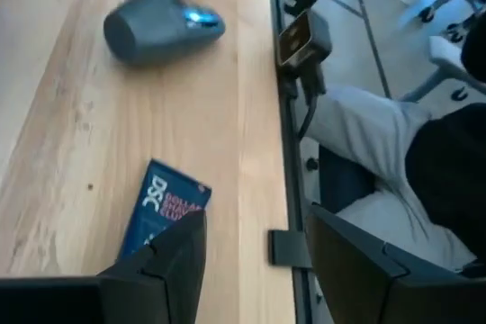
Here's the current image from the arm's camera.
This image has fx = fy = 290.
With the camera's leftward direction counted as positive, is the sideways correction the gripper needs to line up with the grey bottle at (157,29) negative or positive?
Options: positive | negative

positive

Seen from the wrist camera, should the robot steer its gripper left or right to retreat from the dark blue tube at (162,214)?
Options: left | right

right

Mirror this picture across its vertical midline: is the grey bottle at (157,29) now left or right of centre?
Options: right | left

right

Is the gripper's left side, from the camera's view, the side facing the dark blue tube at (162,214)?
Options: yes | no

yes

